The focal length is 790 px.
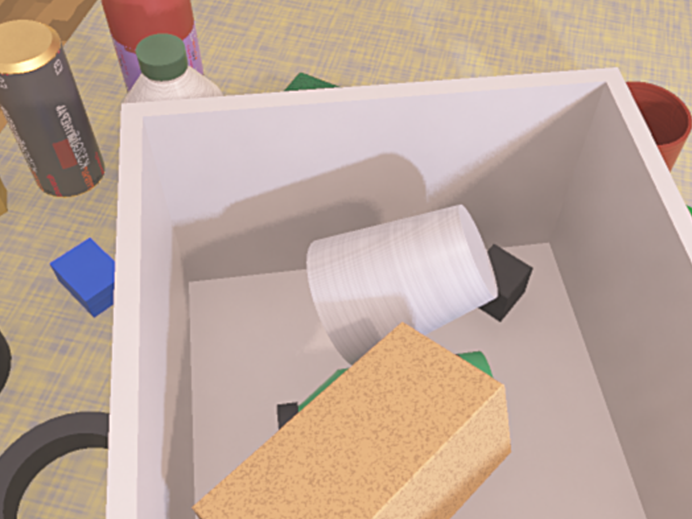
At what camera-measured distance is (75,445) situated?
1.686 feet

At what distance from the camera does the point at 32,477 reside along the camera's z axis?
50.7 cm

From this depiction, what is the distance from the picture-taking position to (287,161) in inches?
19.67

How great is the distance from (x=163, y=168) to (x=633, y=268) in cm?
29.2

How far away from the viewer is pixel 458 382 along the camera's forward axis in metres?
0.39

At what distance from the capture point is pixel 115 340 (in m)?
0.37

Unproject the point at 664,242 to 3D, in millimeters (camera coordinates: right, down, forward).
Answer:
(176, -9, 424)

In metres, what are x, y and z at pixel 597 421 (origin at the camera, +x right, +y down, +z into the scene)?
(0.170, 0.110, 0.525)

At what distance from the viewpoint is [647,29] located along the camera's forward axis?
2.533 ft

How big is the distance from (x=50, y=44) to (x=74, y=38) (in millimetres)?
222

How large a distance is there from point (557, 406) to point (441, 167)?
0.18 m

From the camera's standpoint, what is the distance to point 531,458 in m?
0.51

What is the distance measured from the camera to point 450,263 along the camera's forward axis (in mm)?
440

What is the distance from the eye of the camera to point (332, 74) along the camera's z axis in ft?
2.38

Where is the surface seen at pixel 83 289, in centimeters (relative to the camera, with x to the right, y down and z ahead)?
(-18.0, 2.1, 56.3)
